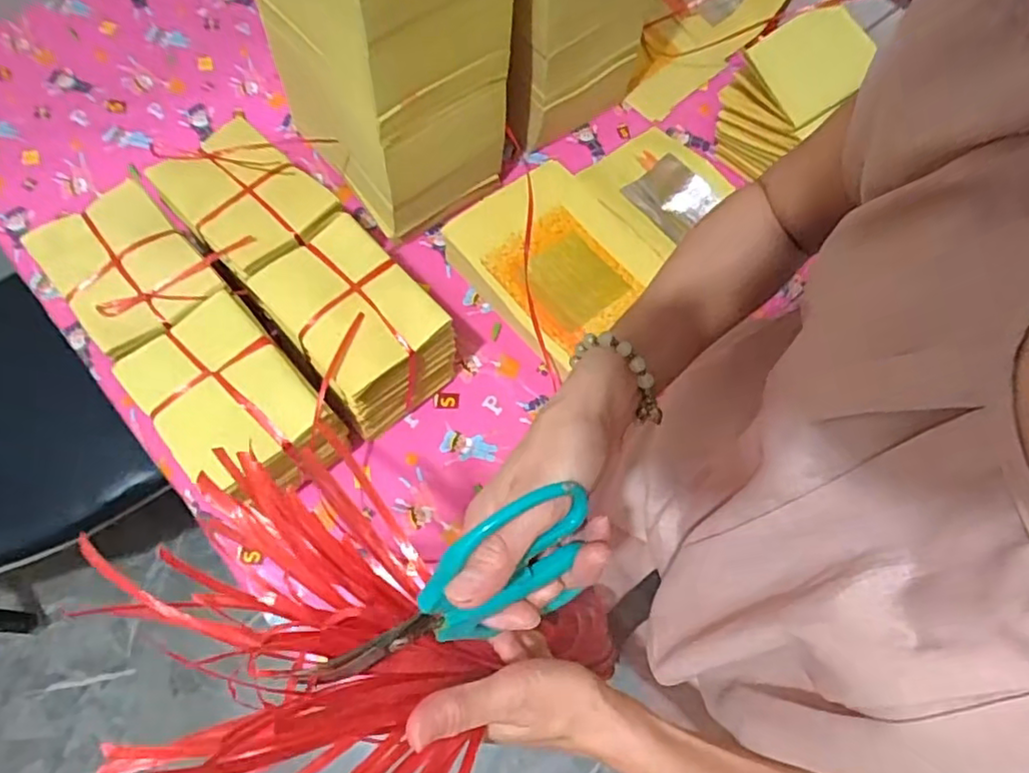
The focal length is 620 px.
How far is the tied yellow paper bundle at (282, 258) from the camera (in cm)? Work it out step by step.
Edge pixels: (207, 138), (427, 399)
True size ≈ 36.2 cm
Apparent size = √((427 − 207)² + (399 − 138)²) = 341 px
Depth = focal length × true size ÷ apparent size = 620 × 36.2 ÷ 341 = 65.8 cm
